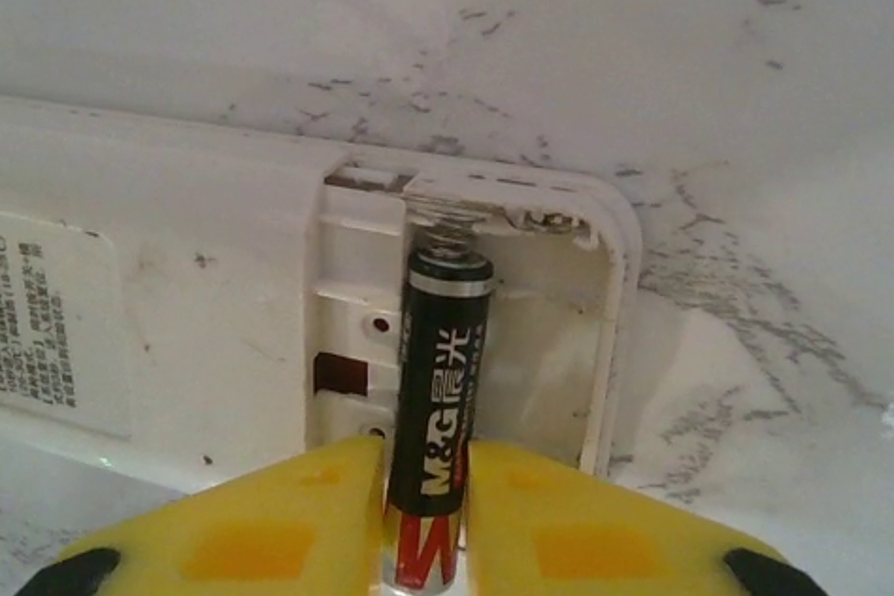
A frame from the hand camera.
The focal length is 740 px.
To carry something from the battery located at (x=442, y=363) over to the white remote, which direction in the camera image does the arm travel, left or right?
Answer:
Left.
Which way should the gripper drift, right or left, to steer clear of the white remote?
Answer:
Right.
